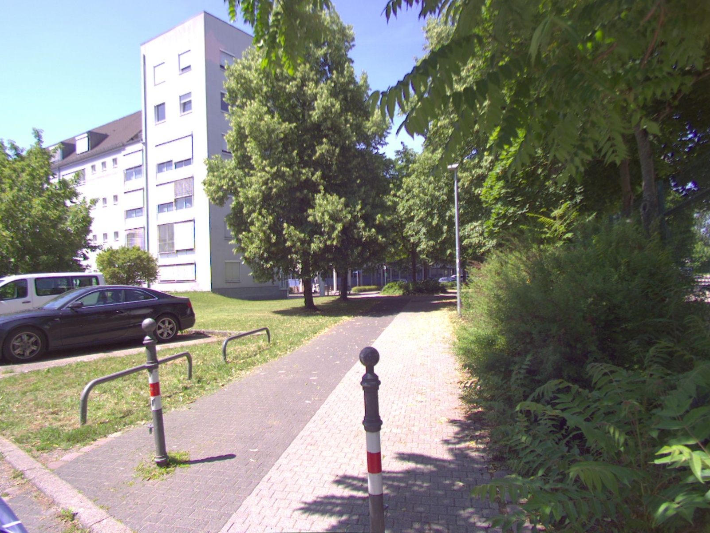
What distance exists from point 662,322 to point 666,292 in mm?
259

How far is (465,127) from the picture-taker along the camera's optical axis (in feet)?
7.63

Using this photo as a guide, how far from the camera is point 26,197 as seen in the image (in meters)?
19.5

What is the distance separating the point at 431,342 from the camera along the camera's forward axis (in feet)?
30.9

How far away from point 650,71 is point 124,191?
40.0 m

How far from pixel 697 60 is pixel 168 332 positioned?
10.2m

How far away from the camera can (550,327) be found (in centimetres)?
345

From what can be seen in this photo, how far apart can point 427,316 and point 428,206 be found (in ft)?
12.9

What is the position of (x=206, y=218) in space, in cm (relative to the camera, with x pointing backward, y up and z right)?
(-3077, 327, -1057)

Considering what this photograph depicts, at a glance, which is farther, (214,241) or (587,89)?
(214,241)

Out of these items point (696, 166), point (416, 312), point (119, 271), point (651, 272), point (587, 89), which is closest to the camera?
point (587, 89)

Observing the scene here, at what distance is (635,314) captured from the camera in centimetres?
372

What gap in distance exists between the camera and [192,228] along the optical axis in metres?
31.5

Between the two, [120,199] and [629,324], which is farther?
[120,199]

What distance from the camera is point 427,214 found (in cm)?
1592

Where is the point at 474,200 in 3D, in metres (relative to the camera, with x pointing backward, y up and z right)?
(-17.27, 2.45, 4.53)

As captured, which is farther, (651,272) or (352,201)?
(352,201)

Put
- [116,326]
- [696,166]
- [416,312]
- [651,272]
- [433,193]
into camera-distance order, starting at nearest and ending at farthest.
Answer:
[651,272] → [116,326] → [696,166] → [433,193] → [416,312]

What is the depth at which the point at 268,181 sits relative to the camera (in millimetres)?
15876

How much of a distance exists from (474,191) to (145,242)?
2809 cm

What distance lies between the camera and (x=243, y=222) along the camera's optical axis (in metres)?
17.9

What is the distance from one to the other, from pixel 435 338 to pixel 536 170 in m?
5.34

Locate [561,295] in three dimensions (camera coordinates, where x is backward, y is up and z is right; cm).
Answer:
(-385, -24, 173)
